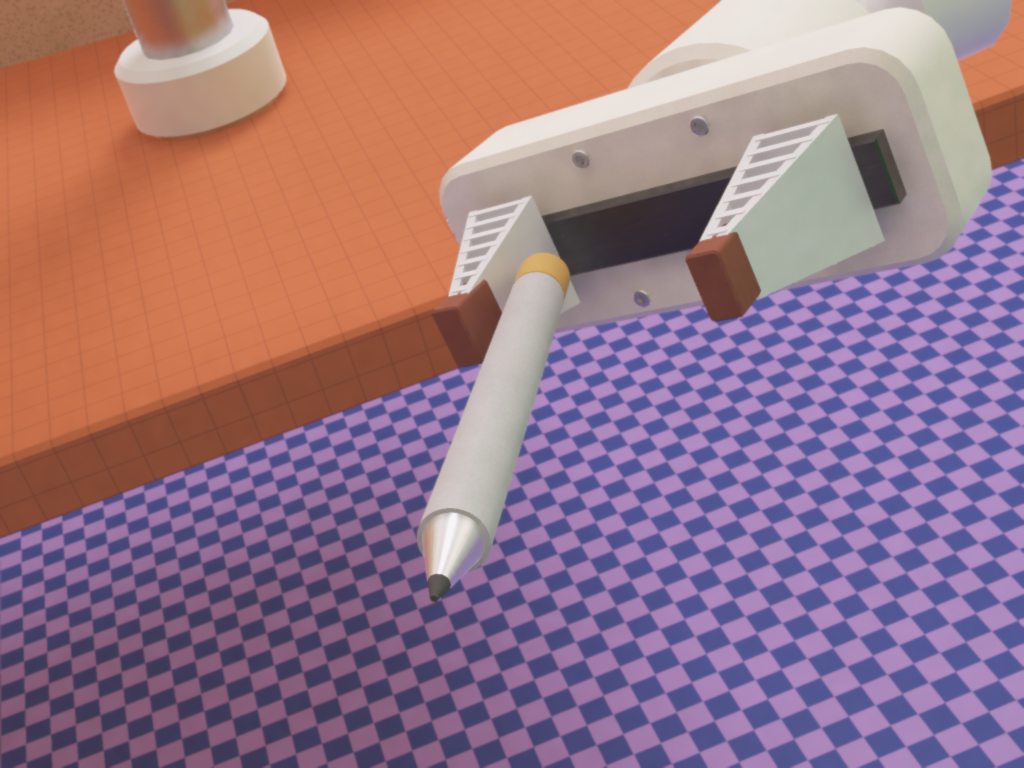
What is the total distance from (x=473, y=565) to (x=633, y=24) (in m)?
0.474

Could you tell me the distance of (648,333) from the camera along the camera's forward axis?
2.010 metres

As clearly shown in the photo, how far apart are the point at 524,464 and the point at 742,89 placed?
151.6 centimetres

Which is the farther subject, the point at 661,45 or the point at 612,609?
the point at 612,609

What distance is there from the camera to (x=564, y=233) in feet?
1.198

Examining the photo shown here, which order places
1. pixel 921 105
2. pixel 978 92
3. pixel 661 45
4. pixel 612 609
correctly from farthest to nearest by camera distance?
1. pixel 612 609
2. pixel 661 45
3. pixel 978 92
4. pixel 921 105

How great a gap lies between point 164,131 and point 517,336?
0.419 m

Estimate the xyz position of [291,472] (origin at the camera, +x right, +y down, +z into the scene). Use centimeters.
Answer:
(-29.2, 11.7, 193.7)

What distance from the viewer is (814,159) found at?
12.17 inches

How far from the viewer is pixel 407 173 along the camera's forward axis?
0.595m

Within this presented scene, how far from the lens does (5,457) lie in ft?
1.603

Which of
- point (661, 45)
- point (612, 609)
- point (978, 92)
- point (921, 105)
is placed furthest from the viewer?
point (612, 609)

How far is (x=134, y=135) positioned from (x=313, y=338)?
0.247 m

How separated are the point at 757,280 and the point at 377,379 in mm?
234

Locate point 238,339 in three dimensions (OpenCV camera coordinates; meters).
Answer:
(-0.097, -0.016, 0.516)

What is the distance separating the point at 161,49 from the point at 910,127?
0.443 m

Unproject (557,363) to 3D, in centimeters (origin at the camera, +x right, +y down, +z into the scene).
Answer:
(6.2, -2.8, 200.1)

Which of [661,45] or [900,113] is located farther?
[661,45]

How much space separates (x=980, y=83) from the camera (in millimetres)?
544

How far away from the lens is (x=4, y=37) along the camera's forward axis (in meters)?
0.822

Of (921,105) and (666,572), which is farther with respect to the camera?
(666,572)

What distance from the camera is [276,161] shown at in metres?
0.636

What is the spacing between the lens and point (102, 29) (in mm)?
830
